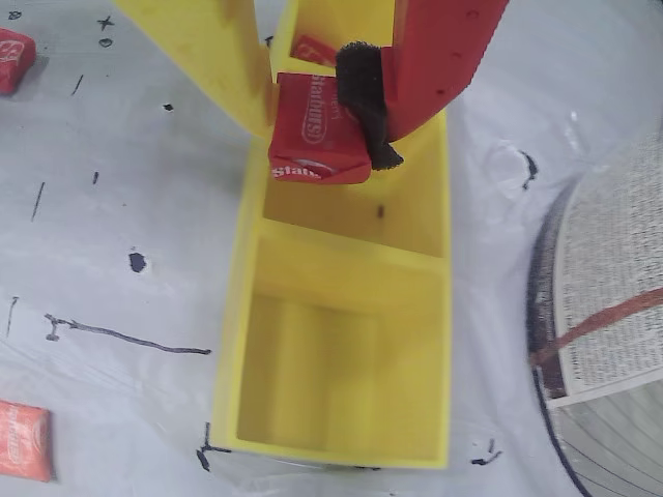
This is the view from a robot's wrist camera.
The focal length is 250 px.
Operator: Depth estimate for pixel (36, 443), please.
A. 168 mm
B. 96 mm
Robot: A. 168 mm
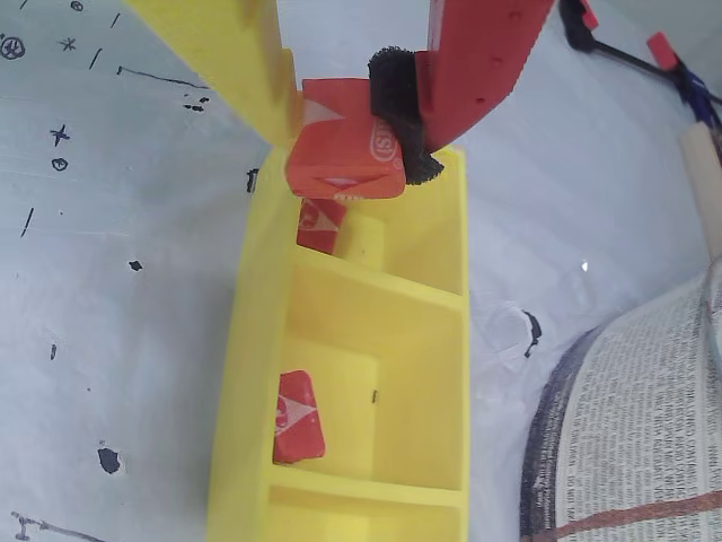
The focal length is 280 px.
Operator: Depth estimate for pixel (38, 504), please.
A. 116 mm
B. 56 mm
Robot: A. 116 mm
